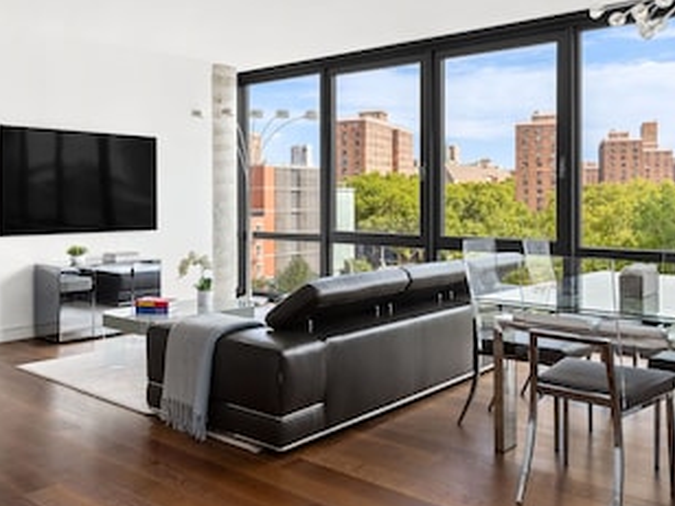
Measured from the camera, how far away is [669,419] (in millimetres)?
3323

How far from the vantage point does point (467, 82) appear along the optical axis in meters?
6.41

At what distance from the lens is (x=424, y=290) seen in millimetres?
4238

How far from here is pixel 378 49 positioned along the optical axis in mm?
6916

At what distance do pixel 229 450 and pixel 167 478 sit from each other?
0.43 meters

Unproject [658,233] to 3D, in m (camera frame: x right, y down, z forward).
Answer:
(2.26, -0.15, 5.52)

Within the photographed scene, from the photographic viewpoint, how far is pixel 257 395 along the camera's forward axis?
3.40 m

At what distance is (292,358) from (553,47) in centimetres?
380

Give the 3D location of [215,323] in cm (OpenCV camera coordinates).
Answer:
(-62, 35, 365)

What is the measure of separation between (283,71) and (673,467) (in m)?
5.63

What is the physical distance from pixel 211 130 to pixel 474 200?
2.83m

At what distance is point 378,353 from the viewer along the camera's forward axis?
386 centimetres

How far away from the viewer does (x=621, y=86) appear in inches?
222

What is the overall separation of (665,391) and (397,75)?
14.4ft

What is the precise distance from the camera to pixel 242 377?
346 centimetres

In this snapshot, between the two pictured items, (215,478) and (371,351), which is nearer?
(215,478)

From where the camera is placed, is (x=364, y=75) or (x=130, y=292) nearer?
(x=130, y=292)

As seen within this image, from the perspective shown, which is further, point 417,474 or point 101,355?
point 101,355

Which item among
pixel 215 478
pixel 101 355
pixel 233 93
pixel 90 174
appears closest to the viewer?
pixel 215 478

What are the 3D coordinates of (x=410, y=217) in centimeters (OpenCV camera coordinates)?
(65, -33, 682)

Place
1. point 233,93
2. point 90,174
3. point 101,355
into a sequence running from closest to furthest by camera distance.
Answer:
point 101,355 < point 90,174 < point 233,93

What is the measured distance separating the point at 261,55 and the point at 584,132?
3.11 m

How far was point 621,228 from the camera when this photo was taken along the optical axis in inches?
223
